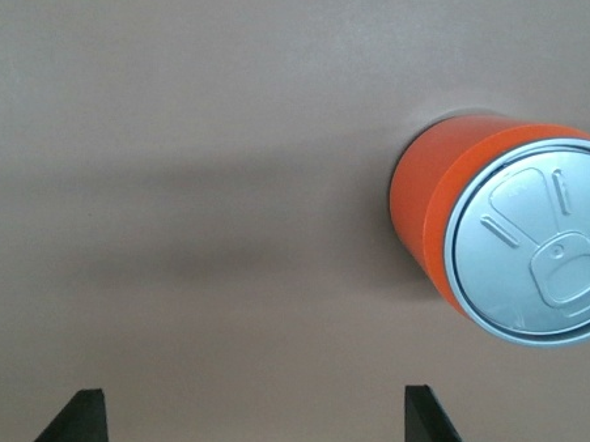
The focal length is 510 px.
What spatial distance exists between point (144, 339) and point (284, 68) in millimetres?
370

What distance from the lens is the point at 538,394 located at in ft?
2.104

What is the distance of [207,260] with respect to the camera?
0.606 metres

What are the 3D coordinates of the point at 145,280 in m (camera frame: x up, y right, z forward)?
(-0.072, -0.181, 0.613)

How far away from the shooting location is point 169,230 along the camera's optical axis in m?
0.597

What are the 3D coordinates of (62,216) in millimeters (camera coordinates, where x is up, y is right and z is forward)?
(6, -276, 595)

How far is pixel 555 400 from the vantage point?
0.643 m

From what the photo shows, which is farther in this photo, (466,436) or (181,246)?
(466,436)

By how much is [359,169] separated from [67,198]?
34.2cm

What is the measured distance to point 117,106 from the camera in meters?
0.563

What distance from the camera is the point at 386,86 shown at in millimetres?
554

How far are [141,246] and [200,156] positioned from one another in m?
0.131

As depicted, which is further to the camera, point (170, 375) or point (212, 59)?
point (170, 375)

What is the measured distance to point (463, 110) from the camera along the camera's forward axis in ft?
1.834

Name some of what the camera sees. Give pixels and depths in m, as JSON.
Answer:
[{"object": "can", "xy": [522, 228], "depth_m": 0.379}]

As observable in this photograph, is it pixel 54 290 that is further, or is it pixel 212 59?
pixel 54 290

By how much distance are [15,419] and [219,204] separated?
1.322 ft

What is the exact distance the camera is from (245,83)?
1.822 feet
